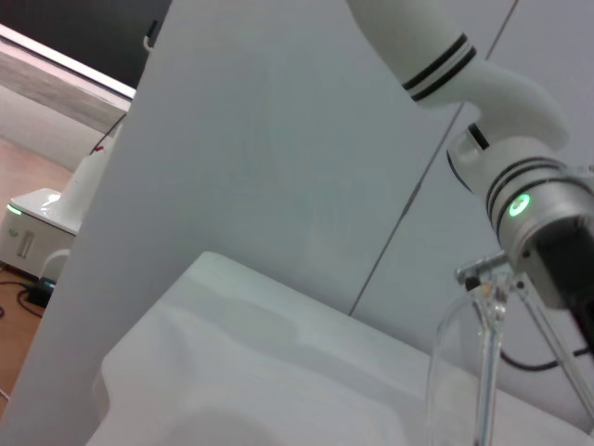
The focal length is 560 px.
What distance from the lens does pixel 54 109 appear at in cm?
472.6

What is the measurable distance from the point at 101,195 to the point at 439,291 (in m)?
0.478

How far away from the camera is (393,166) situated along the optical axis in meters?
0.741

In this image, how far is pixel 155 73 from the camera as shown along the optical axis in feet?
2.373

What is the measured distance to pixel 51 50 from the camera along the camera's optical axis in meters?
5.022

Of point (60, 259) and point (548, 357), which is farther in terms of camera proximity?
point (60, 259)

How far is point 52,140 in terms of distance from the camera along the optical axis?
151.66 inches

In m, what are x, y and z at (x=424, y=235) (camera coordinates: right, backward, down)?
(0.164, -0.760, 0.015)

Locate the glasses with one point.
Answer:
[484, 353]

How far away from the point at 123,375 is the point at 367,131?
47.0 cm

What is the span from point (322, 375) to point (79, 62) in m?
5.178

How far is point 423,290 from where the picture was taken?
0.777m

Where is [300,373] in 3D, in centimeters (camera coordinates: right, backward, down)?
(-0.3, -51.4, 13.7)

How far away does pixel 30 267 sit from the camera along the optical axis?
79.50 inches

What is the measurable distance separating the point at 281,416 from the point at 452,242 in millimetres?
421

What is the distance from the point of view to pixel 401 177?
744 mm

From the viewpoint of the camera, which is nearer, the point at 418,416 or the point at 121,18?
the point at 418,416

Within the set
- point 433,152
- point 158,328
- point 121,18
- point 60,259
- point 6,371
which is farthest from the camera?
point 121,18
